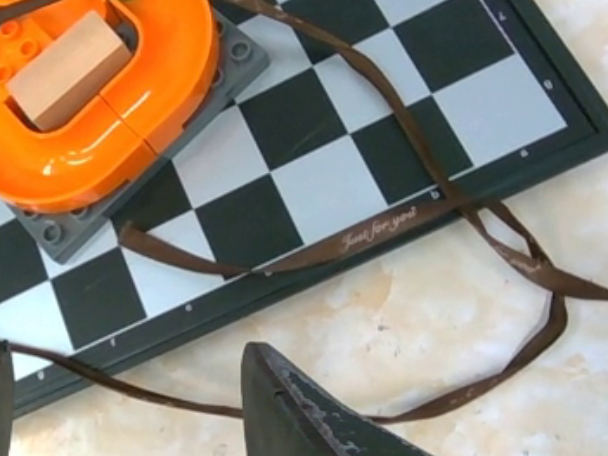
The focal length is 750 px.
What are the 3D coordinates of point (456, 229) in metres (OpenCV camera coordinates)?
(0.059, 0.001, 0.324)

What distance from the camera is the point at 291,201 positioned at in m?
0.31

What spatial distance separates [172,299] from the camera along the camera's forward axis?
308 mm

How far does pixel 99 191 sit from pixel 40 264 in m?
0.05

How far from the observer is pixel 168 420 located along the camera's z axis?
314 mm

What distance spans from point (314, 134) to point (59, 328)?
13.6 centimetres

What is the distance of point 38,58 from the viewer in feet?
1.00

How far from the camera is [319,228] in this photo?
31.0 centimetres

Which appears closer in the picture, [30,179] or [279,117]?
[30,179]

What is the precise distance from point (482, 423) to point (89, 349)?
0.16 m

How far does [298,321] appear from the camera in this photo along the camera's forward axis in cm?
32.0

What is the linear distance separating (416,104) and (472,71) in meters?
0.03

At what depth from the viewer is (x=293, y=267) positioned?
0.30m

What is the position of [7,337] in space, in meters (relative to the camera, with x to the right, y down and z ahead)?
(-0.130, 0.048, 0.312)

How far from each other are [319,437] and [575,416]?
0.23m

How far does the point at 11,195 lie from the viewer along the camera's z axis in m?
0.30

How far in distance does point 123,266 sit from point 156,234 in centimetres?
2.0

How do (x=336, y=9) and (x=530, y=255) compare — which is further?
(x=336, y=9)

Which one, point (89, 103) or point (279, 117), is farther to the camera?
point (279, 117)

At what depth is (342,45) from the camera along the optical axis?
0.33 metres

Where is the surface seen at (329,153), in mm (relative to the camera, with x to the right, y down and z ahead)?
(9, -30, 318)
